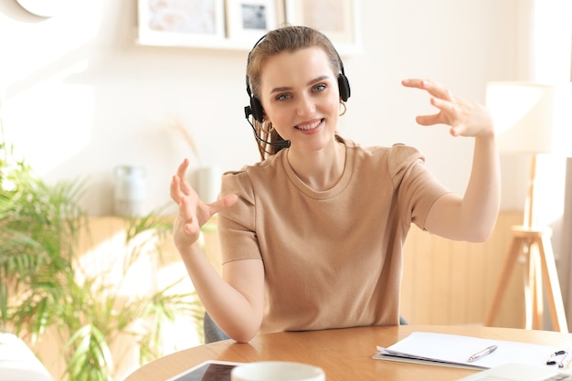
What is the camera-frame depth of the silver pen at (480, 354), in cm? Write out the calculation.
Opposite edges: (467, 361), (497, 346)
True span across the view ≈ 6.2 cm
Span in pixels = √((497 - 467)² + (361 - 346)²) = 34 px
Focal length ≈ 790 px
Distance from the camera = focal length · true span / span in pixels = 790 · 6.2 / 34 = 144.1 cm
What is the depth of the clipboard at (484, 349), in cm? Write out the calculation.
Opposite edges: (377, 346), (567, 364)
True span across the view ≈ 35.5 cm
Span in pixels = √((567 - 377)² + (364 - 346)²) = 191 px
Distance from the camera = focal length · true span / span in pixels = 790 · 35.5 / 191 = 146.8 cm
